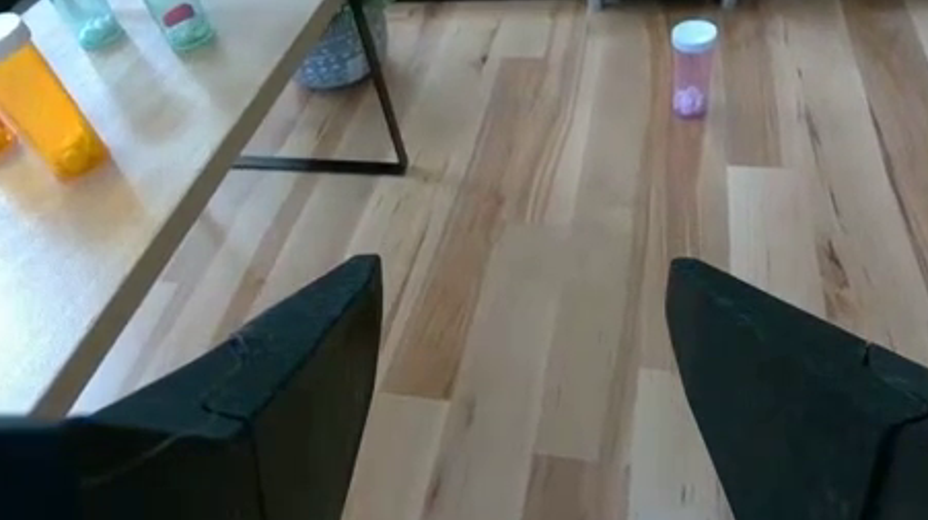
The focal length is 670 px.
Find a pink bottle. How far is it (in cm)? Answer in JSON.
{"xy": [694, 31], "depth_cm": 41.2}
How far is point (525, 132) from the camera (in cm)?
46.0
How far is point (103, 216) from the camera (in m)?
0.243
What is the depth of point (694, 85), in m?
0.431
